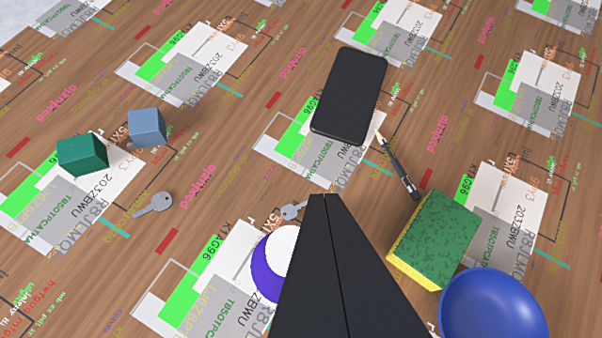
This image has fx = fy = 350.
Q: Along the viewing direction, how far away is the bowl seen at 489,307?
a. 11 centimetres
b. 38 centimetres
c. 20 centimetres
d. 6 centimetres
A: b.
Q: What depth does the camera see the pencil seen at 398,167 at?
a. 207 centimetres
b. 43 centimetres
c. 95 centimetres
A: b.
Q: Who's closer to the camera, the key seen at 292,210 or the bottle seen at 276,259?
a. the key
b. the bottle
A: b.
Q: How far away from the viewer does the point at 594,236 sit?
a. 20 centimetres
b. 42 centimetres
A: b.
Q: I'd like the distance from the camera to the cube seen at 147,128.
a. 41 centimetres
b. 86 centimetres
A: a.
